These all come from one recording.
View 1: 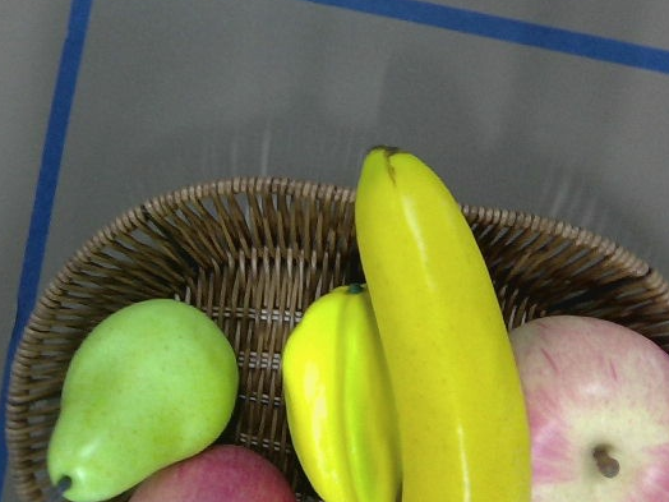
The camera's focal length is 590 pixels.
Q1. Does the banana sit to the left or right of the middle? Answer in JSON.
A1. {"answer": "right"}

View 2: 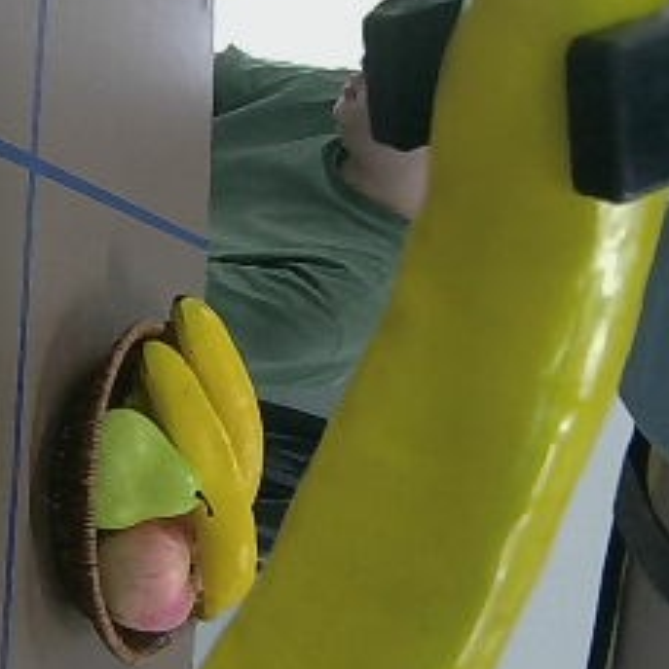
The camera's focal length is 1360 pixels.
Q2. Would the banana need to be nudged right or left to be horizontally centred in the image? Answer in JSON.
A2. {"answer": "right"}

